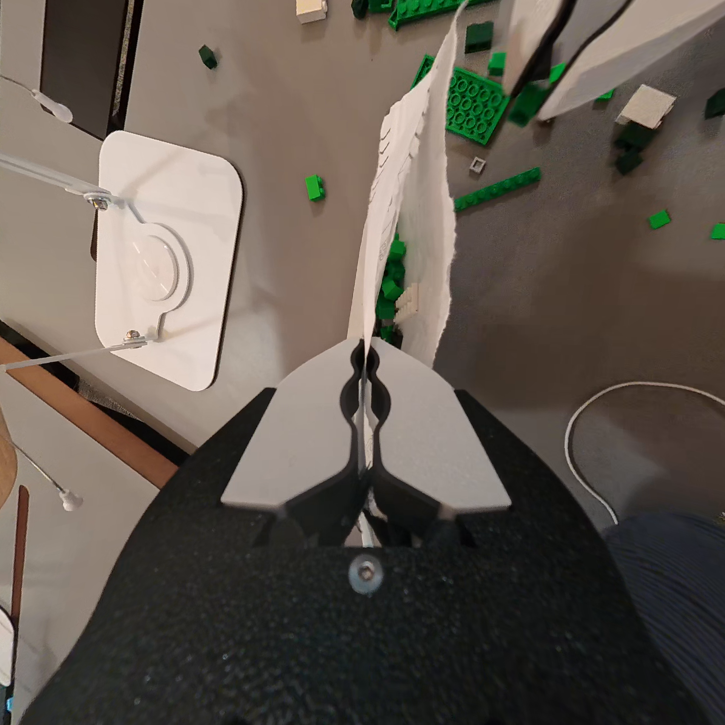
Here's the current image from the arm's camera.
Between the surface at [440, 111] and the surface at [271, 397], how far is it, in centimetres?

10.8 centimetres

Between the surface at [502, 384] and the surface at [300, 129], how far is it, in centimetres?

25.7 centimetres

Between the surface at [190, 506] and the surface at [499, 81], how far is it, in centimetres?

28.1 centimetres

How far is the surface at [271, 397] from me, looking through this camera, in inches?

3.6 inches

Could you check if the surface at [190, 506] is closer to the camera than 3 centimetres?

no

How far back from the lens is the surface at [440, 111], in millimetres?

100 millimetres

